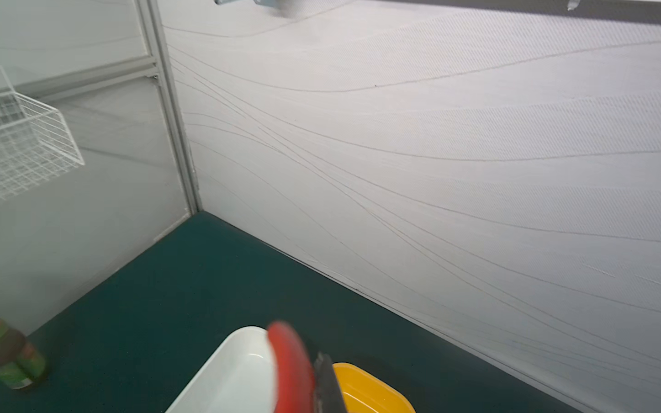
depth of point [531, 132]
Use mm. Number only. 404
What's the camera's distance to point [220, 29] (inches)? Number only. 21.6
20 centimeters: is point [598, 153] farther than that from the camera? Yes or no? yes
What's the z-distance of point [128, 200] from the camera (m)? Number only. 0.706
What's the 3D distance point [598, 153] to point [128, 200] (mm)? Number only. 866
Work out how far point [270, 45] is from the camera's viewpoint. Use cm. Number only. 51.7
